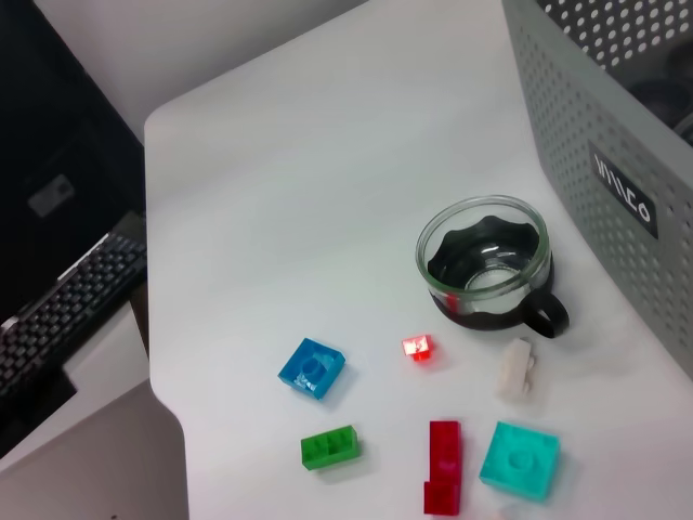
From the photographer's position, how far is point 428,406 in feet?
1.230

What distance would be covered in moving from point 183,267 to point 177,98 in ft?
1.092

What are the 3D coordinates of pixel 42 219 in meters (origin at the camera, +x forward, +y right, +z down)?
(0.754, -0.354, -0.051)

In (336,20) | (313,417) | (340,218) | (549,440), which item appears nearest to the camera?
(549,440)

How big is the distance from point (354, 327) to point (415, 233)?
0.084 meters

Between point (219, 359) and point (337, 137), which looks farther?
point (337, 137)

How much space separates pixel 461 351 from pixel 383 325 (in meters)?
0.058

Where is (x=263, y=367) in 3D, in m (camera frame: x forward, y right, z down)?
(0.441, -0.060, 0.069)

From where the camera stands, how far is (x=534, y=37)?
1.001 ft

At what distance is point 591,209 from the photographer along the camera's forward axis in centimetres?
35.5

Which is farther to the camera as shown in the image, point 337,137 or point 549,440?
point 337,137

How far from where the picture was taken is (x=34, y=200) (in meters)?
0.739

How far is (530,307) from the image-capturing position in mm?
363

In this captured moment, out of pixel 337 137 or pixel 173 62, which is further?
pixel 173 62

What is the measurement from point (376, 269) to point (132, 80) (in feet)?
1.552

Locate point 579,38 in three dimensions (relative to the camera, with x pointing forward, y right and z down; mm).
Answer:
(438, 150, -149)

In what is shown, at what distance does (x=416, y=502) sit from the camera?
13.48 inches

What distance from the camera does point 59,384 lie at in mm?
799

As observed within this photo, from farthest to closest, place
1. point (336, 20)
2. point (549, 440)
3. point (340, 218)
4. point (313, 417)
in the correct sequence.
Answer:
point (336, 20)
point (340, 218)
point (313, 417)
point (549, 440)

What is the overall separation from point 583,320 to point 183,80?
58.5 centimetres

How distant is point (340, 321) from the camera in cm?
44.1

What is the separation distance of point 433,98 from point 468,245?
200 millimetres

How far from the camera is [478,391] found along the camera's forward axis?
369mm
